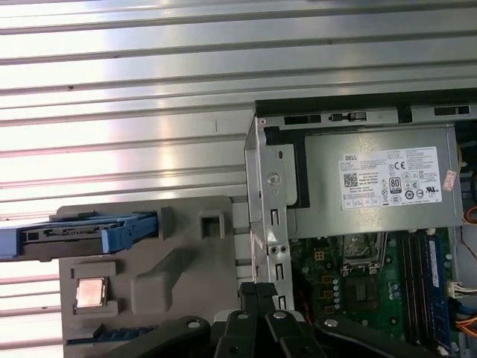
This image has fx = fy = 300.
**Question:** Moving the chip at (x=92, y=293) away from the photo's centre by pulling: which side is the puller on, left or right?
**Answer:** left

**Question:** Relative to the chip at (x=92, y=293), does the disk belong to the background or the foreground of the shot?
**Answer:** the foreground

**Question:** Would the centre of the photo get closer to the chip at (x=92, y=293) if the chip at (x=92, y=293) were nudged slightly leftward?
**Answer:** no

**Question:** To drag a selection box from the center of the chip at (x=92, y=293) to the center of the disk in top-origin pixel coordinates, would the y displacement be negative or positive?
**Answer:** negative

